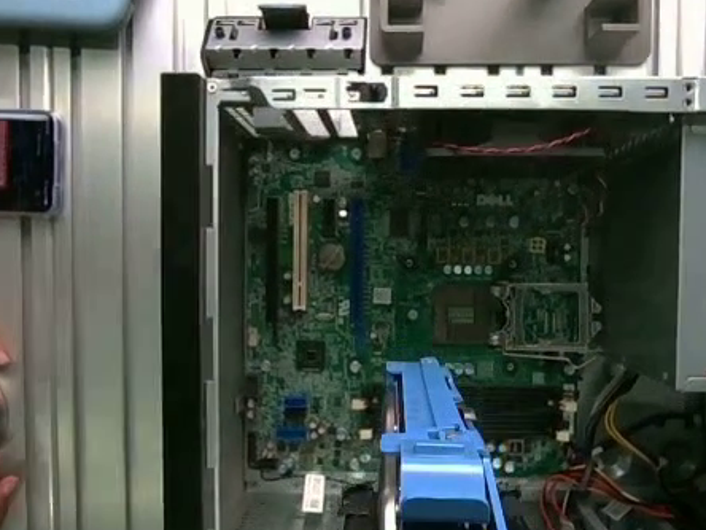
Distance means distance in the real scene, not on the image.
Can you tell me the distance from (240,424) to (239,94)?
0.807 feet

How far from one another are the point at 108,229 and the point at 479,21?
320 mm

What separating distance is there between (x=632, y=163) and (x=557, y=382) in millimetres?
166

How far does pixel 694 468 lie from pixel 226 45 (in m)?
0.431

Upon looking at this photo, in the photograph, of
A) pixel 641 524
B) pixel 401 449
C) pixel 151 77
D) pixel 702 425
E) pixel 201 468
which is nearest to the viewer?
pixel 401 449

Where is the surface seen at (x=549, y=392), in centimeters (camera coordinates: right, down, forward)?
(14.2, 9.2, 44.5)

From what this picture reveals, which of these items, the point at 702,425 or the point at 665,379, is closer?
the point at 665,379

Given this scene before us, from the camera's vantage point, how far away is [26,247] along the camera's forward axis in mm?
496

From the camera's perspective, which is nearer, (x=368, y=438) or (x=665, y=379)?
(x=665, y=379)

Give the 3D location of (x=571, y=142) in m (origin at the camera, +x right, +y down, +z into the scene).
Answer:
(0.109, -0.061, 0.309)

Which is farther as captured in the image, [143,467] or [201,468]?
[143,467]

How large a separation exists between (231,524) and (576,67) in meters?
0.405

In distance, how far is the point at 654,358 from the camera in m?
0.334

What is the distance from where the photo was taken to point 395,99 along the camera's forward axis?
30.2 centimetres

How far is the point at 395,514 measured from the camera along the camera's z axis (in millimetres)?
124

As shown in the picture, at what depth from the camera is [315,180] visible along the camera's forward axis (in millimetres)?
458

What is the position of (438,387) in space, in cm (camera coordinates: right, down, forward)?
(2.8, 4.1, 20.8)

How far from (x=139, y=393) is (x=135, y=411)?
0.014 m

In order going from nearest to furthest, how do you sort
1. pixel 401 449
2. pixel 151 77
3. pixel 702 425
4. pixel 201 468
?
pixel 401 449 → pixel 201 468 → pixel 702 425 → pixel 151 77

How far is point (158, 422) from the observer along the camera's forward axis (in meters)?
0.490

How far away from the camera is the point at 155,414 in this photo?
19.32 inches

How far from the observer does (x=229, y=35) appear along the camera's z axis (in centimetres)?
34.9

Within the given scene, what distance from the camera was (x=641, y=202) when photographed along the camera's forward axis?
35.7 cm
